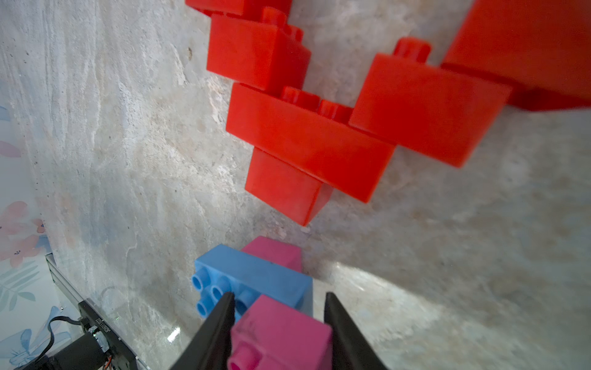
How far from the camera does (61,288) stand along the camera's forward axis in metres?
0.500

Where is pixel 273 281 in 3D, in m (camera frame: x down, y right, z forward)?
(0.041, -0.004, 0.095)

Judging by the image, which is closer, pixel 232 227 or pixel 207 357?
pixel 207 357

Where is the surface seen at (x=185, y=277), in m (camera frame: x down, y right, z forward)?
(0.082, -0.094, 0.199)

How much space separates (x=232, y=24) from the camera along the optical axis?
0.078 metres

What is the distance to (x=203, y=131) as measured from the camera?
14.2 centimetres

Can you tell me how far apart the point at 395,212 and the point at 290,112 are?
2.45 inches

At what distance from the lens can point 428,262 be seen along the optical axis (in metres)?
0.091

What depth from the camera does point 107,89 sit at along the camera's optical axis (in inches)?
7.45

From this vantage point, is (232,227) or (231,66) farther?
(232,227)

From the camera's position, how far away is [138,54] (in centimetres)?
15.6

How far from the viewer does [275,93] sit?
8.4 cm

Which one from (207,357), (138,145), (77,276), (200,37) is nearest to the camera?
(207,357)

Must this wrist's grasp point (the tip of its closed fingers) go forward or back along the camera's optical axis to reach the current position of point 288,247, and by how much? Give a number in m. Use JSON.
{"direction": "forward", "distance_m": 0.028}

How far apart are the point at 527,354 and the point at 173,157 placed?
0.216 metres

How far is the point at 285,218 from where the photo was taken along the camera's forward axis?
0.407ft

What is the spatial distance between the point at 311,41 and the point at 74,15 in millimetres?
238

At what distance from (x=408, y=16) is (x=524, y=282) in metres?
0.101

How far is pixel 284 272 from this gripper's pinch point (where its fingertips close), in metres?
0.013

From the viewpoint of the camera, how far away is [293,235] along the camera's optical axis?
0.407 ft

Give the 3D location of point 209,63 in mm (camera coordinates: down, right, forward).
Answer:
(-48, -31, 87)

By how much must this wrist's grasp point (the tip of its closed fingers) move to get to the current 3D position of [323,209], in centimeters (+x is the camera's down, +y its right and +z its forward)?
(-3.8, 2.0, 1.5)

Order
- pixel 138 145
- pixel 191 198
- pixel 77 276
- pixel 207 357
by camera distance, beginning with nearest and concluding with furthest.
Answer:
pixel 207 357 < pixel 191 198 < pixel 138 145 < pixel 77 276

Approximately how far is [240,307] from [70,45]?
0.284 metres

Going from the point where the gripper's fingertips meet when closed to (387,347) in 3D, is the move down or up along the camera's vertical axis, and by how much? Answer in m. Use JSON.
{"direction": "down", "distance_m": 0.030}

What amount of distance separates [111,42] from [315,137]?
203 millimetres

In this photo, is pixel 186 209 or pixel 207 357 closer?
pixel 207 357
